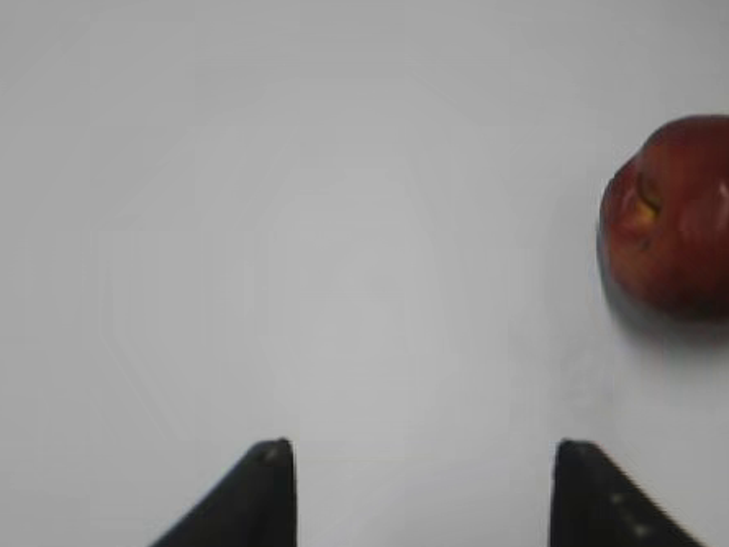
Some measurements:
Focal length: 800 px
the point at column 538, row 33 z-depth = 34.6 centimeters
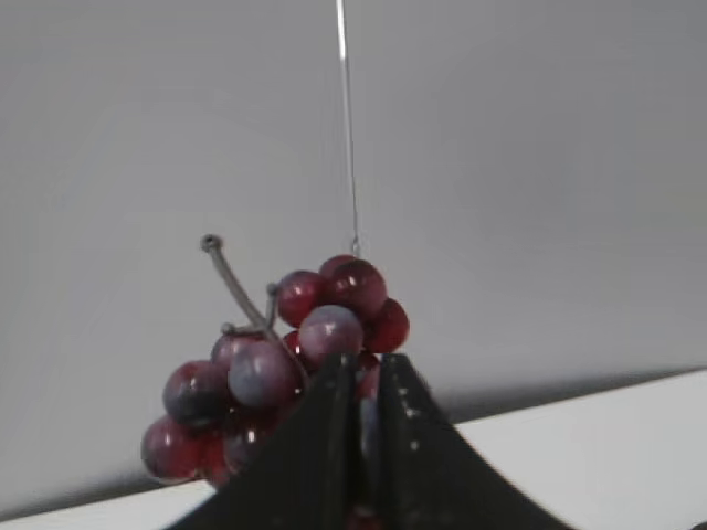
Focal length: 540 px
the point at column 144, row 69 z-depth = 47.1 centimeters
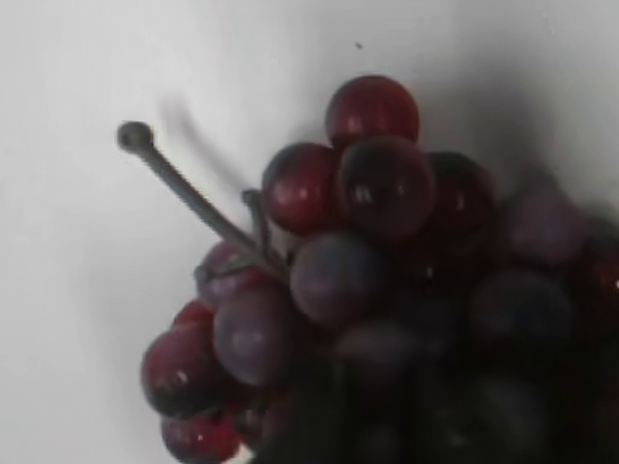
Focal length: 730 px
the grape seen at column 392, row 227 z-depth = 12.0 centimeters
